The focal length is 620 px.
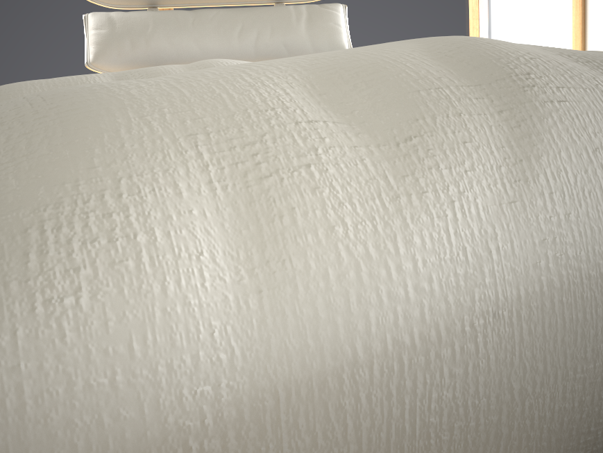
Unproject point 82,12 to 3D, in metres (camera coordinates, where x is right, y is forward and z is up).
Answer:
(-0.80, 2.20, 0.78)

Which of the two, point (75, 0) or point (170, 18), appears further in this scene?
point (75, 0)

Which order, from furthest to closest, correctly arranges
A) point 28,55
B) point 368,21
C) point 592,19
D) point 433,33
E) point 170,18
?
point 592,19, point 433,33, point 368,21, point 28,55, point 170,18

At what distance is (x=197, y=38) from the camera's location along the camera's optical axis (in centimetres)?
126

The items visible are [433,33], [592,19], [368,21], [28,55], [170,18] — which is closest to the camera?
[170,18]

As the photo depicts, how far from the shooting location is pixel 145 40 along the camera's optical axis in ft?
4.05

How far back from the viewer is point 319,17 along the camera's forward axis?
1.30 m

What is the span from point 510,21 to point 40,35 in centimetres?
261

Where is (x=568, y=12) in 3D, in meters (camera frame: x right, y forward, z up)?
(1.67, 3.87, 1.33)

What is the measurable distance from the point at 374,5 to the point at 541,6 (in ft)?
4.37

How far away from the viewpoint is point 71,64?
2197mm

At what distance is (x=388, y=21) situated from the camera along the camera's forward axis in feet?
9.97

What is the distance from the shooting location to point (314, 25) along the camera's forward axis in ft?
4.25

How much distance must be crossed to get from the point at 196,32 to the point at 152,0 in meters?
0.15

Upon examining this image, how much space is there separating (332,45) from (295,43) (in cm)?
8

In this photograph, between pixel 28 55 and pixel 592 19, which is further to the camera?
pixel 592 19

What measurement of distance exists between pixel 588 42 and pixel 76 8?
3.19 meters

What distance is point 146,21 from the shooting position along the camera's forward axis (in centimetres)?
124

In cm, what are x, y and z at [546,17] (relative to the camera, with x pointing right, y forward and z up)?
(148, 375, 126)

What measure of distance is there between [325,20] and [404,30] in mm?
1938

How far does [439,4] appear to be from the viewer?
127 inches

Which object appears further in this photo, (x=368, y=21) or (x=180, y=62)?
(x=368, y=21)

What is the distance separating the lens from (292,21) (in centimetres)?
128
